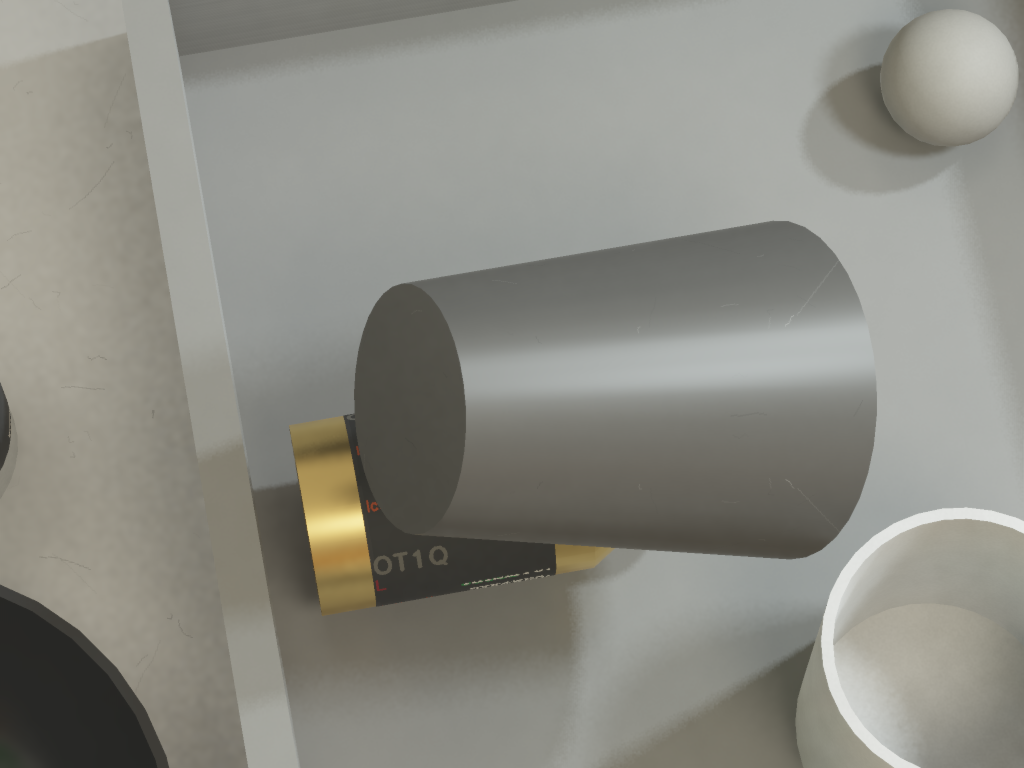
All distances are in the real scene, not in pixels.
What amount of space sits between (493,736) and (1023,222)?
21.8 centimetres

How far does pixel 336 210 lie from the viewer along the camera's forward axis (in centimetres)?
101.3

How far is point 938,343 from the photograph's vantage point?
1.000 m

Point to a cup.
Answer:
(626, 398)

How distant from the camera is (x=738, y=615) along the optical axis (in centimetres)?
97.1

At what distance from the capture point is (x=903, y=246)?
101.1cm

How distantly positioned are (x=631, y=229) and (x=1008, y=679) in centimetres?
17.1

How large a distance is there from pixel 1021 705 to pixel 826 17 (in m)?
0.218

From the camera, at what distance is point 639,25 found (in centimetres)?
103.5

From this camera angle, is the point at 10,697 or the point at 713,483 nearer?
the point at 713,483

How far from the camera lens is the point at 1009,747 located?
95.4 centimetres

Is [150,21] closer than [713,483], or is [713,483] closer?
[713,483]

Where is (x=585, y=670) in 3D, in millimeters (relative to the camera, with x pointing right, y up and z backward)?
(20, -80, -965)

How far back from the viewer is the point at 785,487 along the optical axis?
2.848ft

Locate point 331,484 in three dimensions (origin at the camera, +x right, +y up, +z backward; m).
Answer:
(-0.048, -0.027, -0.928)

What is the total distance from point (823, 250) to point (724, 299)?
0.036 m

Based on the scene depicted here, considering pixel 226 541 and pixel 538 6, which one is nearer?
pixel 226 541

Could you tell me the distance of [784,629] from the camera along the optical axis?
97.0 cm
